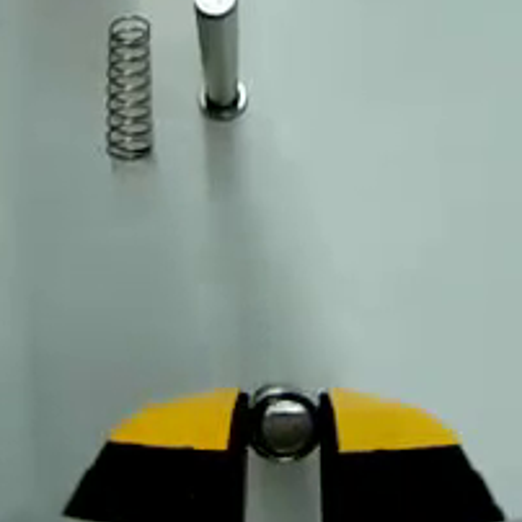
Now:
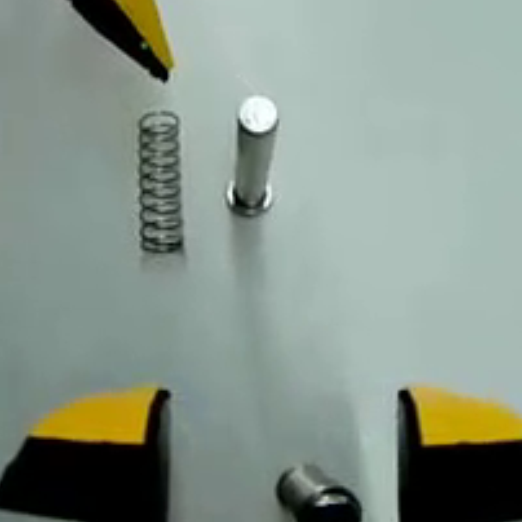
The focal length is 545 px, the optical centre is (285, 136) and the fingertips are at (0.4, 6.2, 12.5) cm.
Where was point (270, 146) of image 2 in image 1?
[233, 33]
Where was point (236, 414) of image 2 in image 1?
[210, 331]
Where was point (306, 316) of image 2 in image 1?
[283, 223]
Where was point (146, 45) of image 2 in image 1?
out of view
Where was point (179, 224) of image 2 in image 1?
[148, 129]
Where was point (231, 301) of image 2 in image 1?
[203, 208]
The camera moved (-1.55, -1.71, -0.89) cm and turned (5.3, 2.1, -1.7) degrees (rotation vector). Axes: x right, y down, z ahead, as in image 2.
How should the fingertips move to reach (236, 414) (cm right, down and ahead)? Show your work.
In image 1: (210, 331)
Lens distortion: significant, but it mostly cancels in the depth
Without the rotation = (210, 331) rotated by (-5.3, -2.1, 1.7) degrees = (179, 389)
Shift in x = 179 - 236 = -57 px
Pixels from centre = 179 - 285 = -106 px
Depth = (focal length · move right - pixels from centre · move ahead) / shift = (545 · (-1.55) - (-106) · (-0.89)) / (-57) = (-844.75 - 94.34) / (-57) = -939.09 / (-57) = 16.5 cm
Right of the camera ≈ -1.6 cm
Down from the camera ≈ 9.3 cm
From the fingertips = (right, down, depth) - fingertips = (-1.6, 9.3, 16.5) - (0.4, 6.2, 12.5) = (-2.0, 3.1, 4.0) cm
Is that point where the fingertips would close? no
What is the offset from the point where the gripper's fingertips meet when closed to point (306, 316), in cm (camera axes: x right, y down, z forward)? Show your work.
In image 1: (283, 223)
Lens distortion: small
Without the rotation = (283, 223) rotated by (-5.3, -2.1, 1.7) degrees = (259, 275)
Shift in x = 259 - 306 = -47 px
Pixels from centre = 259 - 285 = -26 px
Depth = (focal length · move right - pixels from centre · move ahead) / shift = (545 · (-1.55) - (-26) · (-0.89)) / (-47) = (-844.75 - 23.14) / (-47) = -867.89 / (-47) = 18.5 cm
Right of the camera ≈ 0.7 cm
Down from the camera ≈ 6.4 cm
From the fingertips = (right, down, depth) - fingertips = (0.7, 6.4, 18.5) - (0.4, 6.2, 12.5) = (0.3, 0.2, 6.0) cm
Is that point where the fingertips would close? no
